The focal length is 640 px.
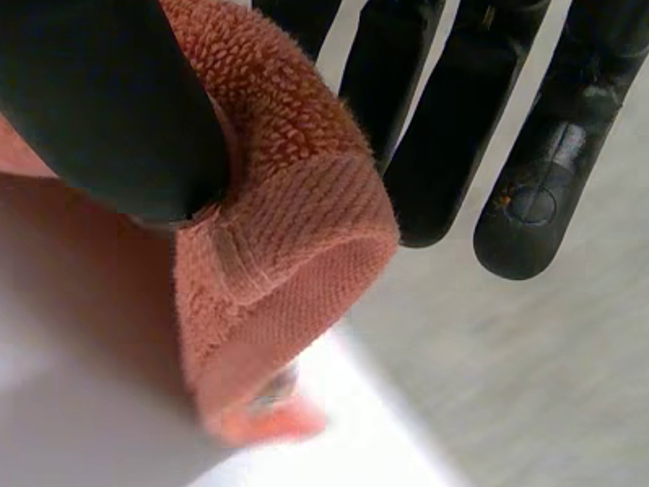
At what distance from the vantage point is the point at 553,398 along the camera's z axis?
1.702ft

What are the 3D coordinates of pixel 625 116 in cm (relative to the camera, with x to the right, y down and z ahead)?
(22.7, -9.5, 48.4)

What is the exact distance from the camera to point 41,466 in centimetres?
23.9

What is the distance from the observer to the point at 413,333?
55.0 cm

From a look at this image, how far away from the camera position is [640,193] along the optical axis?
487 millimetres

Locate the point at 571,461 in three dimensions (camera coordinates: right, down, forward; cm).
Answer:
(20.2, 17.8, 51.9)

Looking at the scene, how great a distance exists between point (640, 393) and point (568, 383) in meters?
0.053

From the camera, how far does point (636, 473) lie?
50.3 cm

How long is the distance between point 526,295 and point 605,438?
0.131 metres

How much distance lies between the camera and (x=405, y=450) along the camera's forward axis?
51.9cm

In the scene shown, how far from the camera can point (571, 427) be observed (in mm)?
516

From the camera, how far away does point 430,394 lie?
55.0 centimetres

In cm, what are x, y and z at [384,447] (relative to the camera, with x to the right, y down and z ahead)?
(4.7, 15.7, 49.1)

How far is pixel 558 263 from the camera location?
50.9 centimetres
